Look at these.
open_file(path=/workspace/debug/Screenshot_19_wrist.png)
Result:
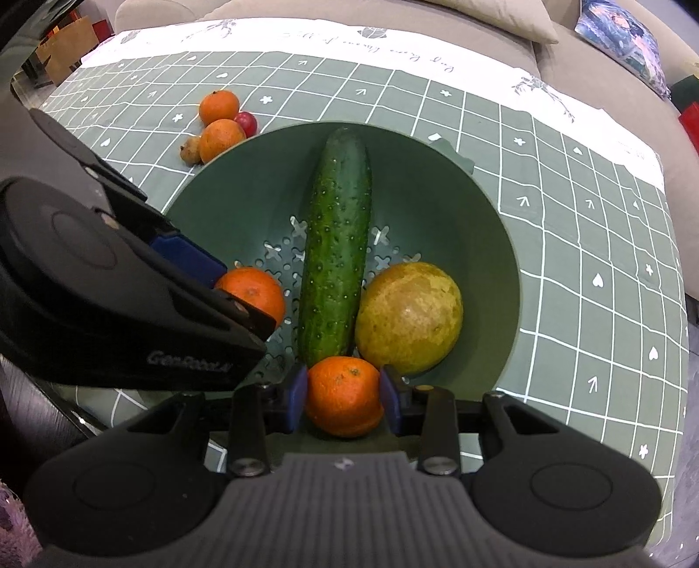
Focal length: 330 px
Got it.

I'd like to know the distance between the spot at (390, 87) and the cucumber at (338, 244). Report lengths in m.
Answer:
About 0.270 m, straight-line.
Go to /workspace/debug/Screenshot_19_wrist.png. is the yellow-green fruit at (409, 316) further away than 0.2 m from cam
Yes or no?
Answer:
no
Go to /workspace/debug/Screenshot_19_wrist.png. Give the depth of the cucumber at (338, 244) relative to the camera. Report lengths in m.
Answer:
0.180 m from the camera.
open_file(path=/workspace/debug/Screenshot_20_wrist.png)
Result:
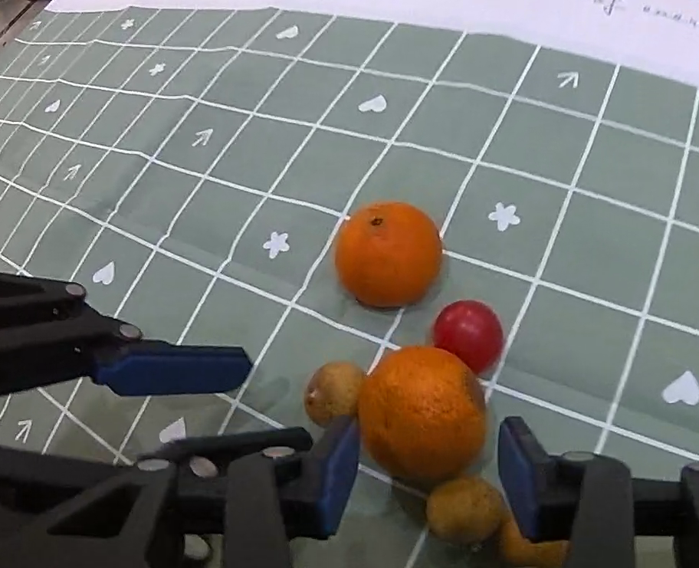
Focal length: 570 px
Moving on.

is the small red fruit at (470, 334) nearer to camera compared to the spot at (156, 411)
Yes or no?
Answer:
yes
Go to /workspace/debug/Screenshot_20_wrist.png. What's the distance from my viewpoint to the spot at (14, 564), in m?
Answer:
Looks like 0.056 m.
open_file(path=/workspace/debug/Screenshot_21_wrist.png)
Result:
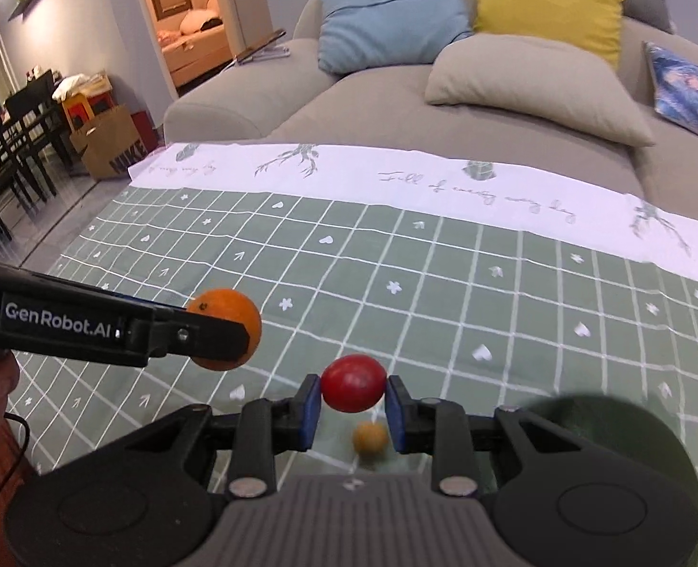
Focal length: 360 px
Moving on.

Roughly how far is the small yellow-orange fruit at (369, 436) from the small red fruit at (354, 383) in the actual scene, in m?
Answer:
Around 0.121 m, point to point.
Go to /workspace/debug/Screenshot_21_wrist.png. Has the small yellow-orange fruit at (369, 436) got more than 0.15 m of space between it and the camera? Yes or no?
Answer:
yes
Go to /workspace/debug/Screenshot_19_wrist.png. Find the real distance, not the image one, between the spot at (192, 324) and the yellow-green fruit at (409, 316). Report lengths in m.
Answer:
The distance is about 0.116 m.
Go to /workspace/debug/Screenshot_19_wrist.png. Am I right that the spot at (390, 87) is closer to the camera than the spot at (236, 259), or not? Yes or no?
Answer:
no
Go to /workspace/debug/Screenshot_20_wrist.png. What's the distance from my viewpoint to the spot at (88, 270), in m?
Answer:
0.310 m.
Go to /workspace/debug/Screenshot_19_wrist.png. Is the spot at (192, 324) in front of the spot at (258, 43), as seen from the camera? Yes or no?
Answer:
yes
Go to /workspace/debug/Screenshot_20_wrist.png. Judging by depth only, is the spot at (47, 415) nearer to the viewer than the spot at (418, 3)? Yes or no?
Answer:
yes
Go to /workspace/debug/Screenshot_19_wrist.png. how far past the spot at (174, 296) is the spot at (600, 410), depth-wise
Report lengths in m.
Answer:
That's about 0.126 m.
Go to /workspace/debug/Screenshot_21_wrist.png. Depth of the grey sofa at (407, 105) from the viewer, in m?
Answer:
Close to 0.632 m.
